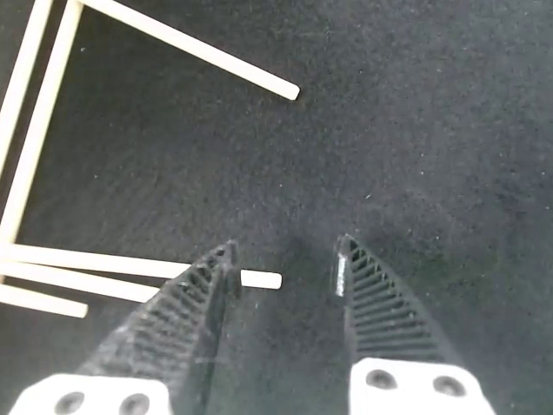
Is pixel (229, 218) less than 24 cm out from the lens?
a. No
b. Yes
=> b
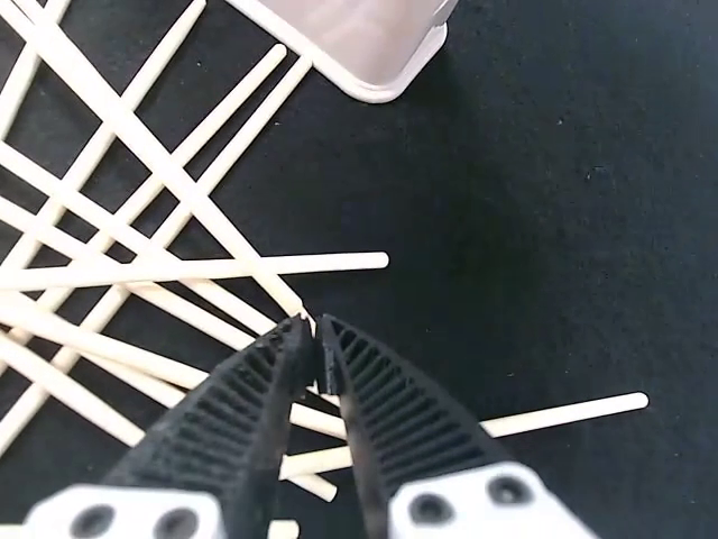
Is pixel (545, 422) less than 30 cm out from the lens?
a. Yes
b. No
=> a
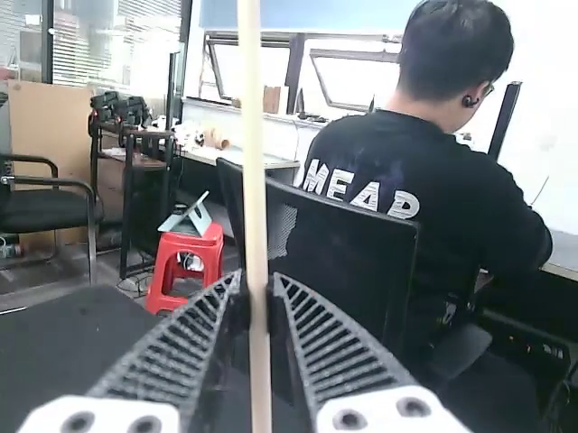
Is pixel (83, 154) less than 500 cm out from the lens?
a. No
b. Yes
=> b
